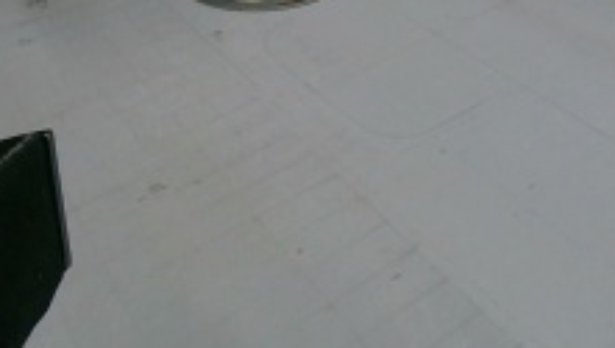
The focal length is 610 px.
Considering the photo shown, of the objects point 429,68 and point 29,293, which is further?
point 429,68

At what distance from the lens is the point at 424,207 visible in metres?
0.29

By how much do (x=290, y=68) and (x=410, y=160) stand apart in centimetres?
10.6

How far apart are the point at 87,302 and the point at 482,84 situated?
24.6 centimetres

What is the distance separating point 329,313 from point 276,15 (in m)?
0.24

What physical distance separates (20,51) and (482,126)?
306 mm

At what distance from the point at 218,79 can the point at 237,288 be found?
155 mm

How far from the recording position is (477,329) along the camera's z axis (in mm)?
248

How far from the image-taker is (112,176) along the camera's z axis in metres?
0.32

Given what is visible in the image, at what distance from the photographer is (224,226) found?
11.36 inches

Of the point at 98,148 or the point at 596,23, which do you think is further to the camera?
the point at 596,23

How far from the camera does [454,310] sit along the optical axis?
0.26 metres

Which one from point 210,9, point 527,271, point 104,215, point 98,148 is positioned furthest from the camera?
point 210,9

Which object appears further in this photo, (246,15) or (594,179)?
(246,15)

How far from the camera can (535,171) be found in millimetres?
307

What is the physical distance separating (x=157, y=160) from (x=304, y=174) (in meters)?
0.08

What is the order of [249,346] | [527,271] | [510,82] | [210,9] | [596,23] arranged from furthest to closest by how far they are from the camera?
[210,9] → [596,23] → [510,82] → [527,271] → [249,346]

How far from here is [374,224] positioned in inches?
11.32

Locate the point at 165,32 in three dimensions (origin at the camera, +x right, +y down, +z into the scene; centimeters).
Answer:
(-9.9, -9.9, 41.3)

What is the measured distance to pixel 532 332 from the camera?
24.7 cm

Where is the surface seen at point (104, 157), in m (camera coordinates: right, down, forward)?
(-0.111, -0.009, 0.326)

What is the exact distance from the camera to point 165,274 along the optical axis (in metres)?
0.27

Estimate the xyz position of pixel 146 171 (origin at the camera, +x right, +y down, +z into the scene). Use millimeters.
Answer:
(-85, -2, 316)
